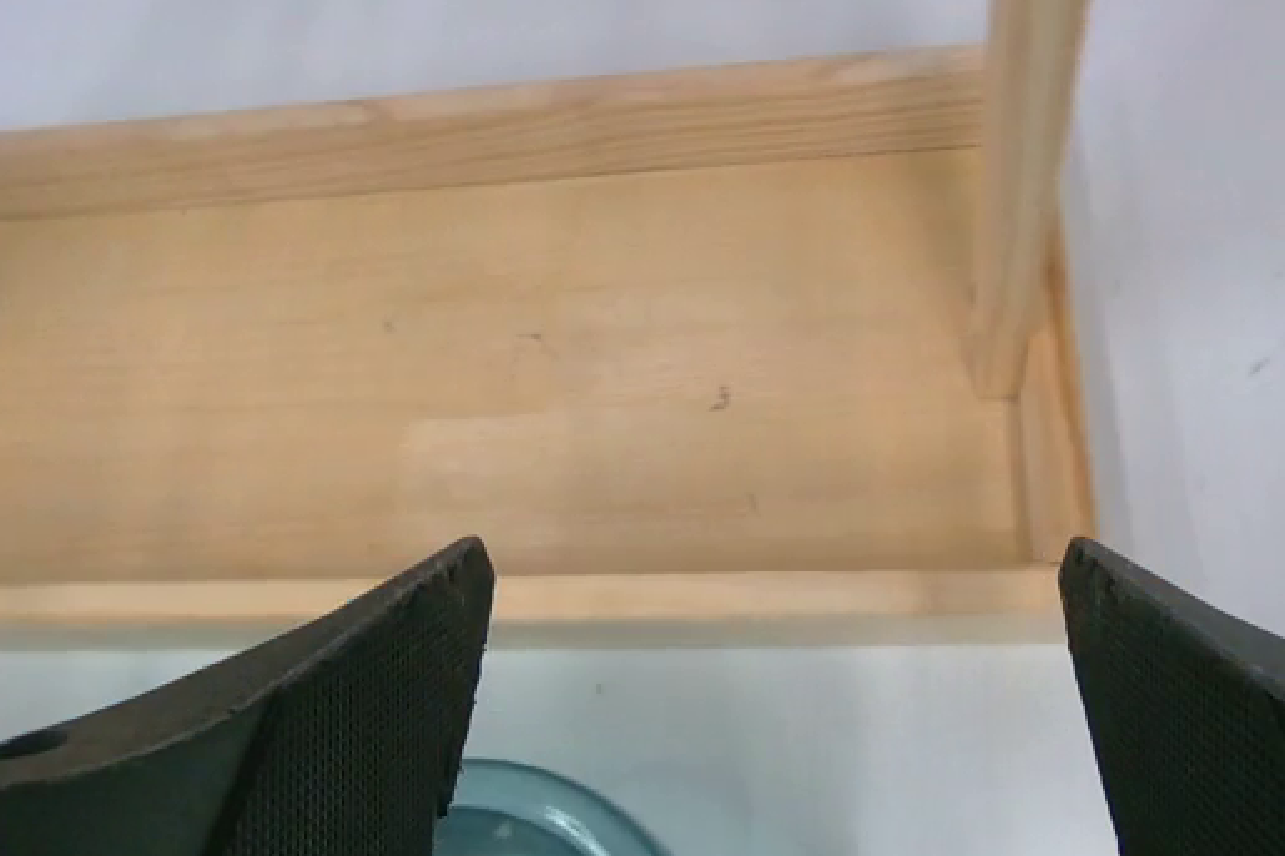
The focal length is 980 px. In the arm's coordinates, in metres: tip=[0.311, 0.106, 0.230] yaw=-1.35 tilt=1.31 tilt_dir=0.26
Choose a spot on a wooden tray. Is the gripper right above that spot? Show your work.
Wooden tray: pixel (640, 333)
Spot straight below the gripper: (863, 742)
Gap right in the image ≈ -0.089 m
Gap up in the image ≈ 0.170 m
Image right, in the arm's axes = (cos(yaw), sin(yaw)) = (cos(-1.35), sin(-1.35)) = (0.219, -0.976)
Image up, in the arm's axes = (-sin(yaw), cos(yaw)) = (0.976, 0.219)
Move = gap right × image right + gap up × image up = -0.089 × (0.219, -0.976) + 0.170 × (0.976, 0.219) = (0.146, 0.124) m
Goal = tip + move = (0.311, 0.106) + (0.146, 0.124) = (0.457, 0.230) m
Distance to move = √(0.146² + 0.124²) = 0.192 m
Lined up (within 0.02 m)? 0.192 ≥ 0.02, so no
